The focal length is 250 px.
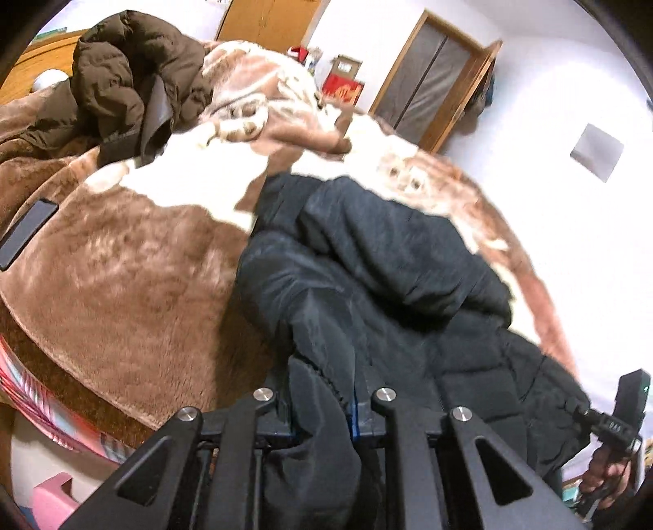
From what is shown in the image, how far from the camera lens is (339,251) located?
32.3 cm

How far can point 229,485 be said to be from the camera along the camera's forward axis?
0.040m

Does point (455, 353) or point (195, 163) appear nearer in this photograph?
point (455, 353)

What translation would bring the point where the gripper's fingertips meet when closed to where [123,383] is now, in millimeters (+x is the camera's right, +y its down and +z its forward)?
(-174, 56, 23)

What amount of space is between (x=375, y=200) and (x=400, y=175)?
476 mm

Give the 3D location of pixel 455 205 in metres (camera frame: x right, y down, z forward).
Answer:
(0.488, -0.273, 0.803)

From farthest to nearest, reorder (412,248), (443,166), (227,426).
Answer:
1. (443,166)
2. (412,248)
3. (227,426)

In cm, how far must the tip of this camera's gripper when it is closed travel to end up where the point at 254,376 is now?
12.9

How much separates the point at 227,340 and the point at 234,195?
0.278m

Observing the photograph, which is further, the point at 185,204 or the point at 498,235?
the point at 498,235

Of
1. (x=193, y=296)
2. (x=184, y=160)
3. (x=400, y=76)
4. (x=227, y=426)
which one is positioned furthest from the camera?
(x=400, y=76)

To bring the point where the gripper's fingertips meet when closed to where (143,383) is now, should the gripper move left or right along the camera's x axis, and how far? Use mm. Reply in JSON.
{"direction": "left", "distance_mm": 158}

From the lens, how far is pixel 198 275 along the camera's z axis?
11.06 inches

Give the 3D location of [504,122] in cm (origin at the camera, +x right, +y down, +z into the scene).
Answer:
(168.9, -146.9, 151.7)

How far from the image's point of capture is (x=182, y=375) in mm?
191

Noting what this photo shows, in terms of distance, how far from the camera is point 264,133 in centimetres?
61.6

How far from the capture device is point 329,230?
327mm

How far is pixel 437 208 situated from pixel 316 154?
0.398 m

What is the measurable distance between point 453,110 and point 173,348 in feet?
9.022

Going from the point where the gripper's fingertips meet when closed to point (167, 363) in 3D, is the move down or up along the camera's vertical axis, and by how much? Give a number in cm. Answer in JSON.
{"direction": "down", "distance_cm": 4.3}

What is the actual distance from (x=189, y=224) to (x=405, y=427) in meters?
0.357

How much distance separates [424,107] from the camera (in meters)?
2.481

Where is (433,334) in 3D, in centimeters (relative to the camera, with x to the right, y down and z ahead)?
(14.8, 7.3, 30.7)

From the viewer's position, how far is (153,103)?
0.331 meters

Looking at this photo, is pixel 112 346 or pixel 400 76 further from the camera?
pixel 400 76

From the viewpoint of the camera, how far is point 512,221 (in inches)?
56.91

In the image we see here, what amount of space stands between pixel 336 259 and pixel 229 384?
203mm
